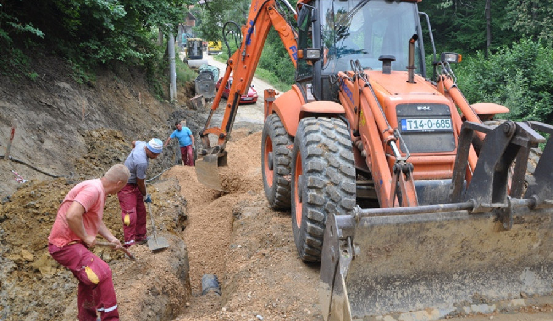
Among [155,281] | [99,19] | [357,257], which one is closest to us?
[357,257]

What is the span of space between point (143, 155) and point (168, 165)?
7.24 meters

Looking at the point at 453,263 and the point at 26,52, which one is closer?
the point at 453,263

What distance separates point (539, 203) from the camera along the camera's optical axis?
3473 mm

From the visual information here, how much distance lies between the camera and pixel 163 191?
375 inches

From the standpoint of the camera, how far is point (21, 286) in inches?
215

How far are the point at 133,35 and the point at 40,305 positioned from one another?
10.9 m

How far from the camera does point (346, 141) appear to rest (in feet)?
14.6

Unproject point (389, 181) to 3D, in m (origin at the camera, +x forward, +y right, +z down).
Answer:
(4.12, 1.00, 0.18)

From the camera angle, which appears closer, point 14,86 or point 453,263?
point 453,263

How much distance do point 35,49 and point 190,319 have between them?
380 inches

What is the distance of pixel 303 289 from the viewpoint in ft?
14.5

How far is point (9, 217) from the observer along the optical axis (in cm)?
650

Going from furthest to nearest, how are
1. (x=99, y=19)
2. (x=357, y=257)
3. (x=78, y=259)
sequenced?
(x=99, y=19) → (x=78, y=259) → (x=357, y=257)

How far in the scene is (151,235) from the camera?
272 inches

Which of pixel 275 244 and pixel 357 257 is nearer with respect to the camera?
pixel 357 257

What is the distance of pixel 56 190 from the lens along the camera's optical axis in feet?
24.4

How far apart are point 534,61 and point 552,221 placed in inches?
541

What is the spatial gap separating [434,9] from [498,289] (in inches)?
1005

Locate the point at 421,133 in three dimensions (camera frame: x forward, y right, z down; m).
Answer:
(4.30, 1.35, -0.25)

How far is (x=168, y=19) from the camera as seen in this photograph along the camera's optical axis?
14445mm

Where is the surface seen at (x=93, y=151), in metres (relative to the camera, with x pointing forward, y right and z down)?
(10.48, -4.16, -0.20)

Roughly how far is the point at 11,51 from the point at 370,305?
997cm
